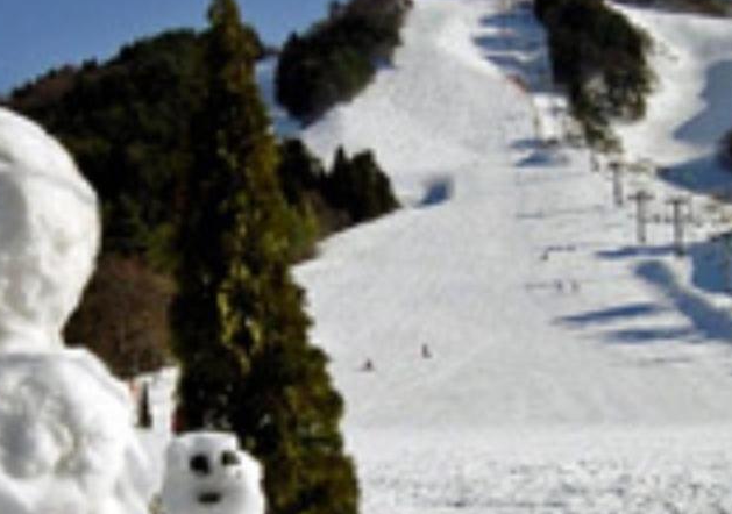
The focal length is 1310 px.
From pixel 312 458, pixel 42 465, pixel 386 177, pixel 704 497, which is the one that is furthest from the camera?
pixel 386 177

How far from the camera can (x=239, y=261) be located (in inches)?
366

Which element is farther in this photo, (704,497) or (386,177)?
(386,177)

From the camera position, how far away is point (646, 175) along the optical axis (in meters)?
60.8

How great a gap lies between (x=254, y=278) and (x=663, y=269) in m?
32.3

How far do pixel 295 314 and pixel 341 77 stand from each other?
68810 millimetres

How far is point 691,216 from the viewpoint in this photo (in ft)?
162

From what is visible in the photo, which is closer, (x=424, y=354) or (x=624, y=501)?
(x=624, y=501)

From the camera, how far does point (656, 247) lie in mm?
43464

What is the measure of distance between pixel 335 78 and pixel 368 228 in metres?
29.4

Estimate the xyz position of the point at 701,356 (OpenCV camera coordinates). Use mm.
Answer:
(7906, 2347, 30599)

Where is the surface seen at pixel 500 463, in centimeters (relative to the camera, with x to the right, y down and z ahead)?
(172, 264, 1660)

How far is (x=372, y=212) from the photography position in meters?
56.6

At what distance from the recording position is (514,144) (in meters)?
67.3

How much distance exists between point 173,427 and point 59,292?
424 centimetres

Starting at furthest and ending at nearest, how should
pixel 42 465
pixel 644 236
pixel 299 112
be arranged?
1. pixel 299 112
2. pixel 644 236
3. pixel 42 465

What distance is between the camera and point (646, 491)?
13412 millimetres

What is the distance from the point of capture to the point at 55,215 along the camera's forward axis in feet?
19.1

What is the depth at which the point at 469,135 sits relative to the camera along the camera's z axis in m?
70.3

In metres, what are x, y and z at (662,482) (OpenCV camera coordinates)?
(3.21, 2.43, 14.01)

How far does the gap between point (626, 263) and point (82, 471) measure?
37.2m

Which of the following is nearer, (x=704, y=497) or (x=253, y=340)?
(x=253, y=340)

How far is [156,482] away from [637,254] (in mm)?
38163
